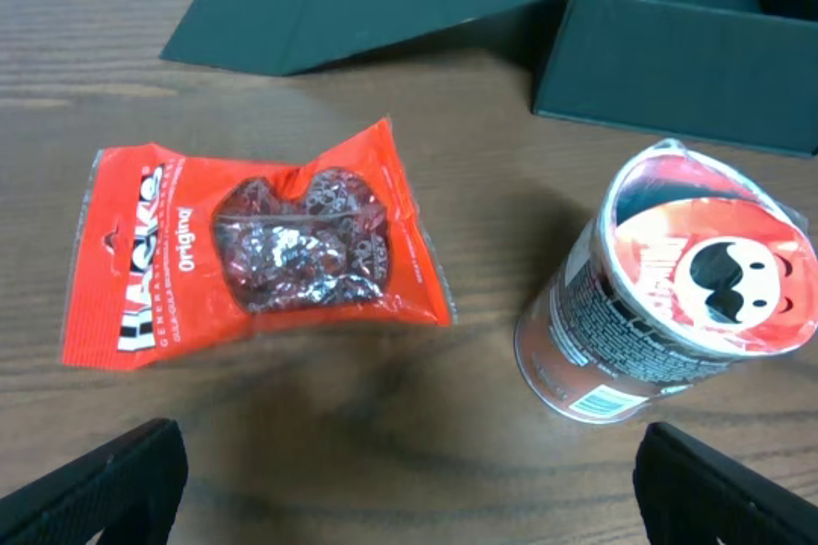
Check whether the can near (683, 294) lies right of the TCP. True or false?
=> true
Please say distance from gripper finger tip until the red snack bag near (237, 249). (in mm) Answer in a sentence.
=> From the end effector fingertips to the red snack bag near (237, 249) it is 142 millimetres.
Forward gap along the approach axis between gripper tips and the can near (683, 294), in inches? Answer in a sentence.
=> The fingertips would draw level with the can near (683, 294) after a forward move of 2.5 inches.
